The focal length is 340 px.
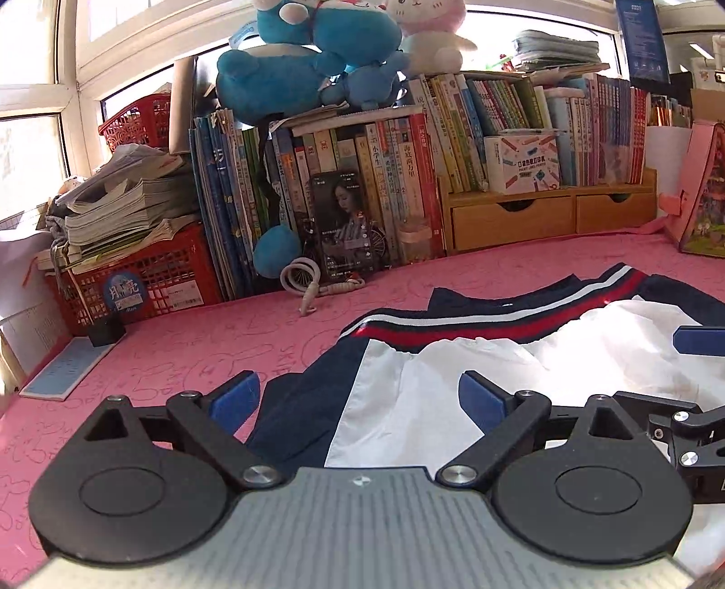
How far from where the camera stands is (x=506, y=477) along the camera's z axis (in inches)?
2.19

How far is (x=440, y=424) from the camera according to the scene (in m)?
0.18

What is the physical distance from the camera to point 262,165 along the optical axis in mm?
461

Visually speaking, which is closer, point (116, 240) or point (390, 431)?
point (390, 431)

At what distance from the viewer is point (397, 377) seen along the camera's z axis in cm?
23.1

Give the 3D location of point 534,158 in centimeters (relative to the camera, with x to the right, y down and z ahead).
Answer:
(27.8, -21.8, 46.4)

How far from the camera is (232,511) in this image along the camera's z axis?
0.160ft

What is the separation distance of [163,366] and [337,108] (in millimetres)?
431

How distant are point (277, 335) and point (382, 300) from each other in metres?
0.14

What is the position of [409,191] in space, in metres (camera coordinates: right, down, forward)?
(0.076, -0.162, 0.514)

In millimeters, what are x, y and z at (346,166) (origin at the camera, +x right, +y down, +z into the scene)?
(-23, -201, 508)

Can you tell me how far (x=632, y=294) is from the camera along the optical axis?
25.5cm

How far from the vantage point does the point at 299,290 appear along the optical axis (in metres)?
0.48

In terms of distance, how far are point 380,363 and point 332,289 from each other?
240 millimetres

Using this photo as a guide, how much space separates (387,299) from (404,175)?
0.698 ft

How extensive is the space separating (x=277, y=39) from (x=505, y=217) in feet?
1.55

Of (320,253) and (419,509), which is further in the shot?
(320,253)

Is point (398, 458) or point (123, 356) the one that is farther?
point (123, 356)

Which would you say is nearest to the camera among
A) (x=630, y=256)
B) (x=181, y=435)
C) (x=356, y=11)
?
(x=181, y=435)

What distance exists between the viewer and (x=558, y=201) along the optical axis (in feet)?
1.62

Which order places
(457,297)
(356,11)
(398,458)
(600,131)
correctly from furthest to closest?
(600,131)
(356,11)
(457,297)
(398,458)

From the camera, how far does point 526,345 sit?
0.25m

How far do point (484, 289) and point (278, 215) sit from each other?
0.30m
